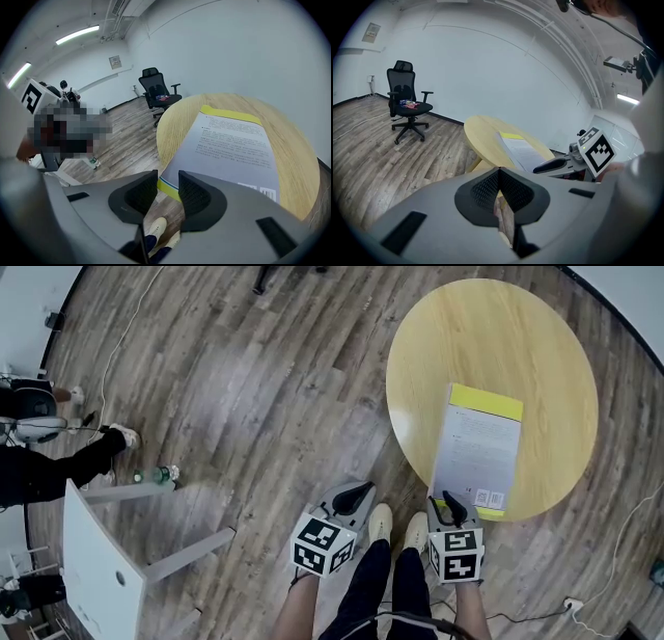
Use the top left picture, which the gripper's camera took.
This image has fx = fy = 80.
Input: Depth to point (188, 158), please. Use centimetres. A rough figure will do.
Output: The depth is 13 centimetres.
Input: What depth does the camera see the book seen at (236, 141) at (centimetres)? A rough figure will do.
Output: Looks like 13 centimetres.
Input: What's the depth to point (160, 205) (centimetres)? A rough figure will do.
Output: 61 centimetres from the camera.
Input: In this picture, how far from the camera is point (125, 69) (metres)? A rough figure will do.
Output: 2.99 metres or so.
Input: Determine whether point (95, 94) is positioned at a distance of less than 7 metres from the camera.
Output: yes
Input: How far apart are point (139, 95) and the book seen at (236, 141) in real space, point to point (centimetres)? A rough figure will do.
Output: I get 445 centimetres.
